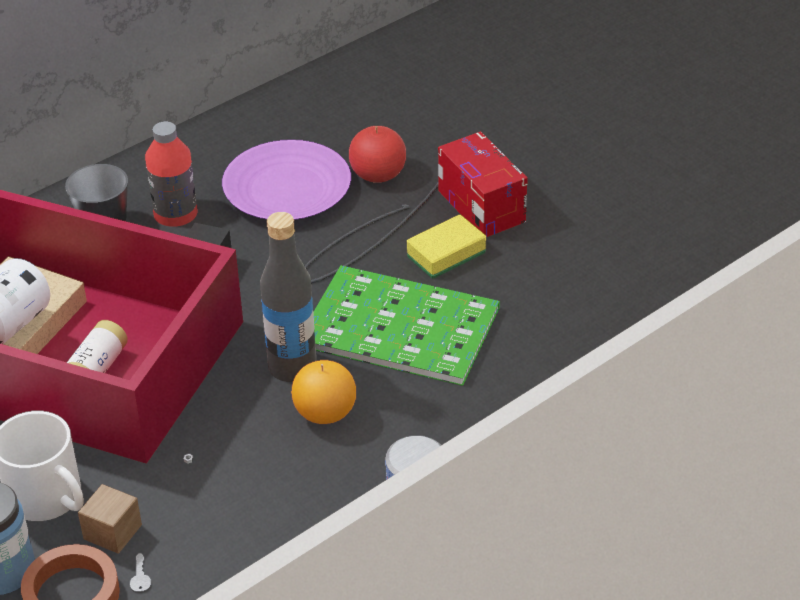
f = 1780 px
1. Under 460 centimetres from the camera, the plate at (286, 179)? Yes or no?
yes
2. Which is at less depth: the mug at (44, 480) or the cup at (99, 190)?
the mug
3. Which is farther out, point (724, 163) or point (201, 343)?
point (724, 163)
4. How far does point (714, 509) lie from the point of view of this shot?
214 centimetres
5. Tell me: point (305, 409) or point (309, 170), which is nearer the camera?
point (305, 409)
